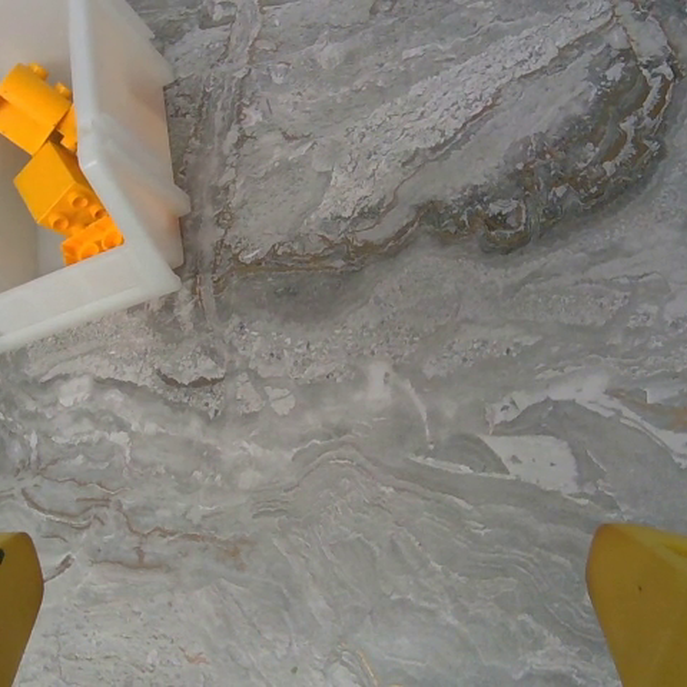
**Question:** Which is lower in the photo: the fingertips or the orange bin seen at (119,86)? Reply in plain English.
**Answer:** In the photo, the fingertips appear lower than the orange bin seen at (119,86).

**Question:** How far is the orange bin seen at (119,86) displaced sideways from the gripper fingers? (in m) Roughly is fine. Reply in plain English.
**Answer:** The side-to-side move that centers the gripper on the orange bin seen at (119,86) is 0.09 metres to the left.

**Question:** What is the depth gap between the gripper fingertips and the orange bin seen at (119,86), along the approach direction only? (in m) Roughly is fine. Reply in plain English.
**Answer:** The approach-axis offset between the TCP and the orange bin seen at (119,86) is 0.23 metres.

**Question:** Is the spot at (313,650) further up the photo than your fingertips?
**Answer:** No.

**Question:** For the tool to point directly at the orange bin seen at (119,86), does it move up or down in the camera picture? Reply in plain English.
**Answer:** The gripper, to aim squarely at the orange bin seen at (119,86), must move in the image up.

